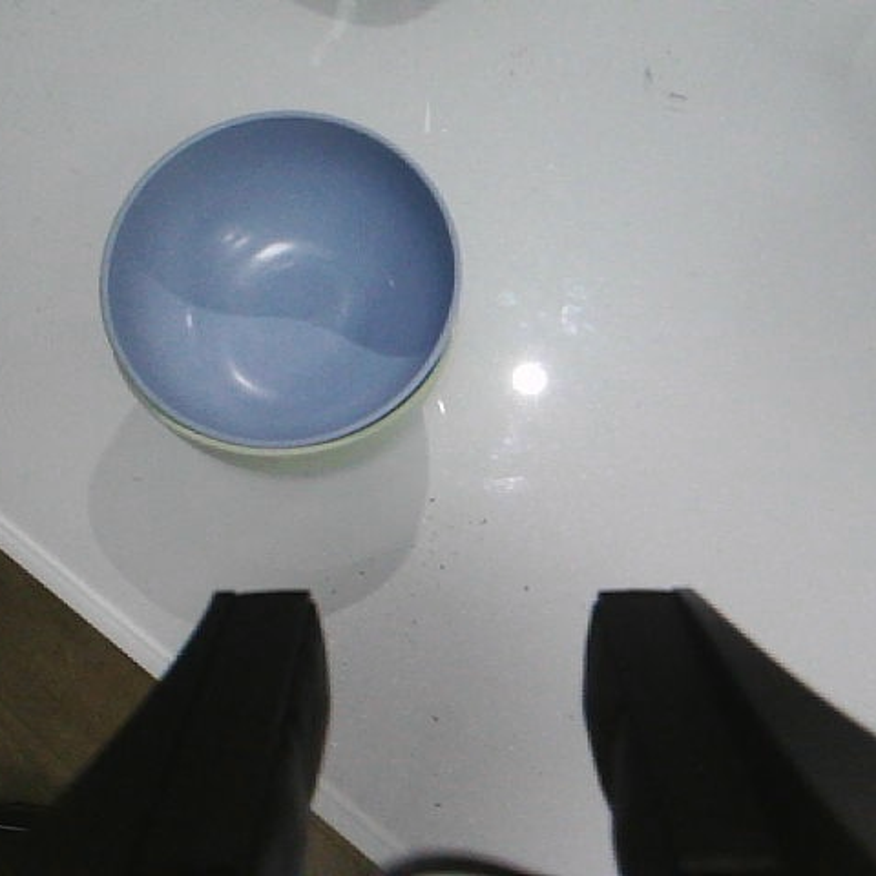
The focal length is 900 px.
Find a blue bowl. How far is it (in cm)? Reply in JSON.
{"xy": [280, 283], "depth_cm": 38.9}
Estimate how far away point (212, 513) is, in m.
0.369
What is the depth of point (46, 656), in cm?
106.1
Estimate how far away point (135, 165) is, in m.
0.462
